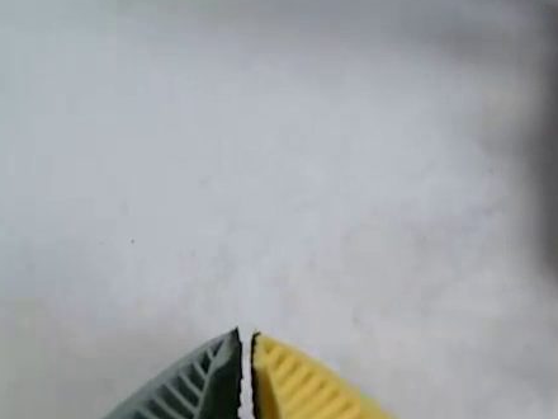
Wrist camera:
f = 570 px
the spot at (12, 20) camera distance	301 mm
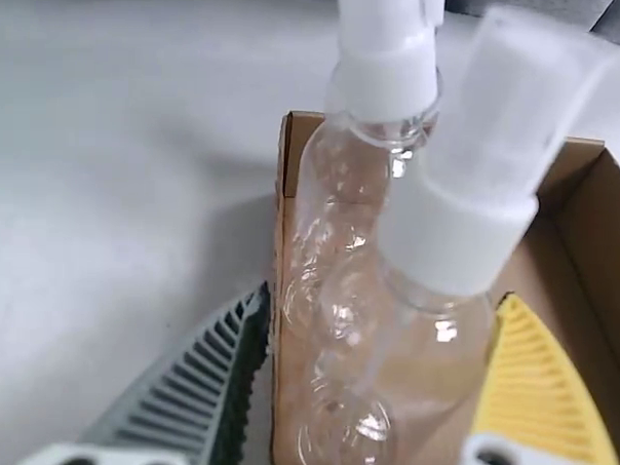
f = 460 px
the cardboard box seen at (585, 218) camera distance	231 mm
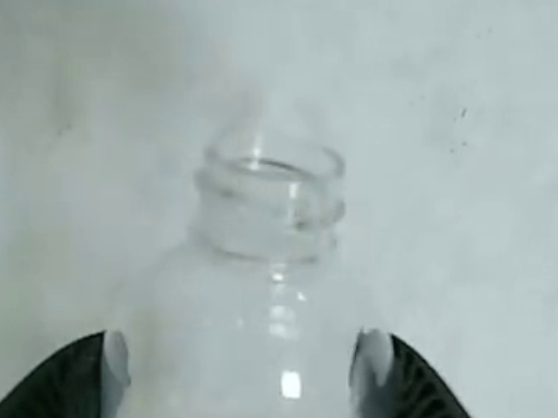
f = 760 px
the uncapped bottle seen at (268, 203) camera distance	175 mm
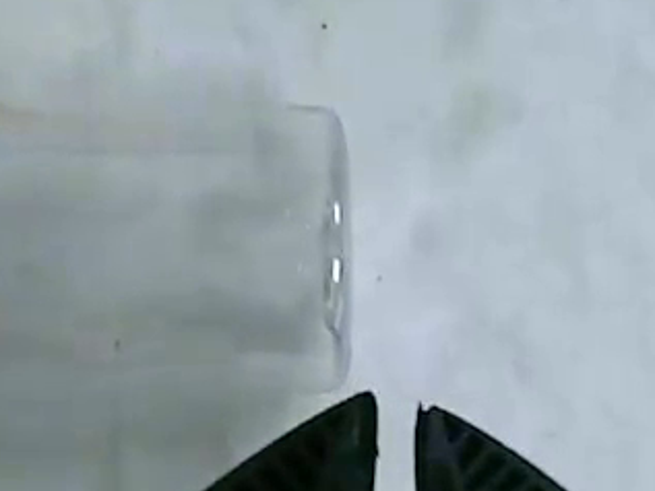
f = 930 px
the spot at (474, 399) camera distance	163 mm
